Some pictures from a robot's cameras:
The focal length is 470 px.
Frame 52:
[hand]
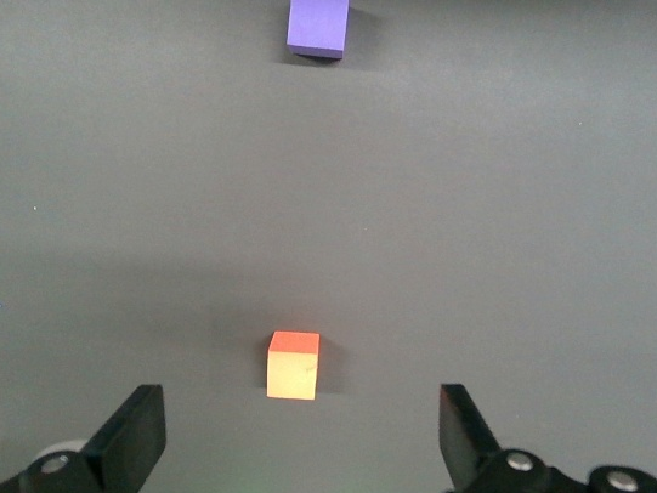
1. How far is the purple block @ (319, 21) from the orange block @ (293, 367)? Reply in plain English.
Close to 15.7in.
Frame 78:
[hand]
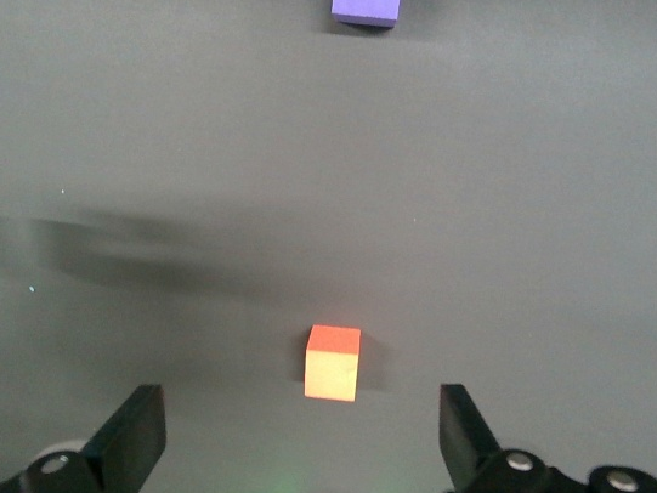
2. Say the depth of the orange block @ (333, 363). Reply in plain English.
I'd estimate 21.4in.
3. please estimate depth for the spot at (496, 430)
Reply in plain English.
Its depth is about 24.4in.
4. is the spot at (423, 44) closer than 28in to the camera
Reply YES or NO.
YES
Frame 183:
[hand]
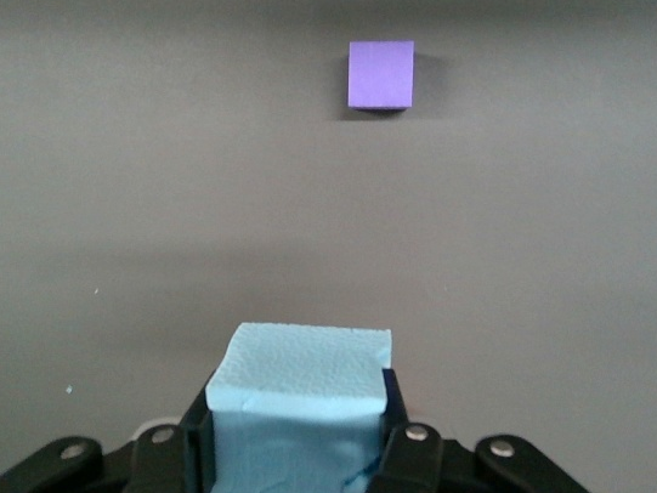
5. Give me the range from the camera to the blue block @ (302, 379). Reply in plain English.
Maybe 5.6in.
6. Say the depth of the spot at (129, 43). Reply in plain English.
About 20.0in from the camera.
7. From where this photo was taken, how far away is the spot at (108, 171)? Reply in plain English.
About 21.6in.
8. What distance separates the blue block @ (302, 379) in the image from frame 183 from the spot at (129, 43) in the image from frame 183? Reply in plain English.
Best guess: 19.7in.
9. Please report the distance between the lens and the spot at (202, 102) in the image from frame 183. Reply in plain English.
That's 20.4in.
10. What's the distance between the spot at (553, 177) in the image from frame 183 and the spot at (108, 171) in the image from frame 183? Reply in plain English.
Around 19.8in, point to point.
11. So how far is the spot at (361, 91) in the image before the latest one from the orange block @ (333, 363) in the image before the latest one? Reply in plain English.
I'd say 12.0in.
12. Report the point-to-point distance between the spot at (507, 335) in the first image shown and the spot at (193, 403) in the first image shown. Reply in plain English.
Approximately 17.4in.
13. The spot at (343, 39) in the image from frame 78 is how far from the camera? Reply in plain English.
Looks like 19.1in.
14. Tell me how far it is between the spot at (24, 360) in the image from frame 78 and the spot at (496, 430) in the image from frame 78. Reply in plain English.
25.8in
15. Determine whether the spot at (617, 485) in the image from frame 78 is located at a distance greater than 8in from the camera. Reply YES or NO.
NO
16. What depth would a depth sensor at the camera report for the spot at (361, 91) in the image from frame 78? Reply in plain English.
It's 19.8in away.
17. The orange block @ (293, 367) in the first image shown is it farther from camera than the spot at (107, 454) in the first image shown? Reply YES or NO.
YES
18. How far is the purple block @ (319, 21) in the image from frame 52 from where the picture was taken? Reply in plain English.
It's roughly 19.3in from the lens.
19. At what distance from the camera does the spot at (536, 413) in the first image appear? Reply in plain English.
25.7in or so.
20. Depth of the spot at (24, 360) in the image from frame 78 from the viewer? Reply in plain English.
Approximately 26.0in.
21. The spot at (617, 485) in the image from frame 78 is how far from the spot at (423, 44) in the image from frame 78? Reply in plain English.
Straight line: 18.3in.
